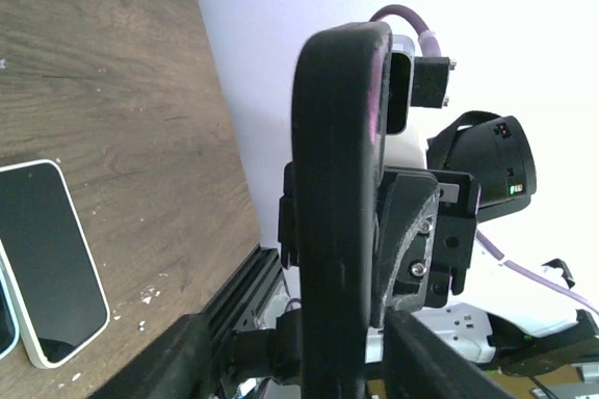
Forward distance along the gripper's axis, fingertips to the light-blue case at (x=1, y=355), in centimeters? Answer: 11.9
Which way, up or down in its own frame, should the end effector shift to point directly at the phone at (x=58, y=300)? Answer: down
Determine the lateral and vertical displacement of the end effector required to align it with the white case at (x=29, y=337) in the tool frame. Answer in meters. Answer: left: 0.186; down: 0.143
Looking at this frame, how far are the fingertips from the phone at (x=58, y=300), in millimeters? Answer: 287
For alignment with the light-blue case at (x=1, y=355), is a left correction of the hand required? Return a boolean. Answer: True
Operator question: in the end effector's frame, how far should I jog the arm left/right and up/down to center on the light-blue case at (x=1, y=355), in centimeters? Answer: left: 19.0; down: 13.7
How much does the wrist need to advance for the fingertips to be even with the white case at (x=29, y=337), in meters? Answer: 0.141
